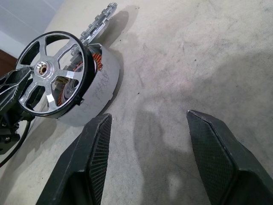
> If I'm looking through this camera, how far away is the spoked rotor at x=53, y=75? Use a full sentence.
Measured from the camera, the spoked rotor at x=53, y=75 is 16.2 centimeters away.
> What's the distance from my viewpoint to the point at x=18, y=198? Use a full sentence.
The camera is separated from the point at x=18, y=198 by 20.3 centimeters.
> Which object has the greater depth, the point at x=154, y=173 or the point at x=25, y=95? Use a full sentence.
Checking the point at x=154, y=173 against the point at x=25, y=95, the farther from the camera turns out to be the point at x=25, y=95.
